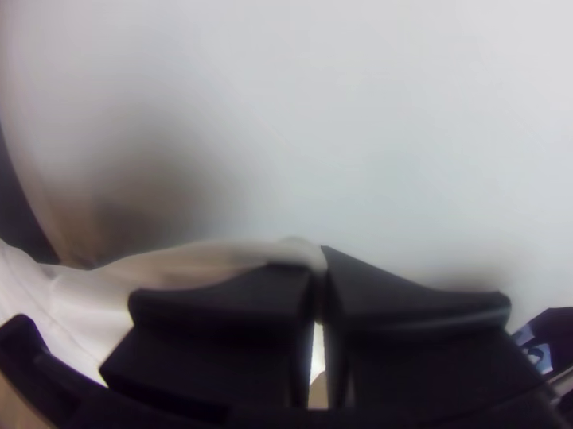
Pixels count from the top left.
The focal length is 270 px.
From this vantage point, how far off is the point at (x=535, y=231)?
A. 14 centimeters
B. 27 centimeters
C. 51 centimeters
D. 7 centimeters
B. 27 centimeters
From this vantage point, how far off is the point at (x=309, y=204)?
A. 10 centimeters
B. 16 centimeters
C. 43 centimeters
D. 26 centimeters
D. 26 centimeters
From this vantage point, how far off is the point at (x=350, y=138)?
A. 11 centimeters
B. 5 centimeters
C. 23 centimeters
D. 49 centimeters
C. 23 centimeters
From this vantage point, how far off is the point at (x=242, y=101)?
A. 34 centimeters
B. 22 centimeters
B. 22 centimeters
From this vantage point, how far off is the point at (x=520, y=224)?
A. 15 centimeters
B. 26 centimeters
B. 26 centimeters
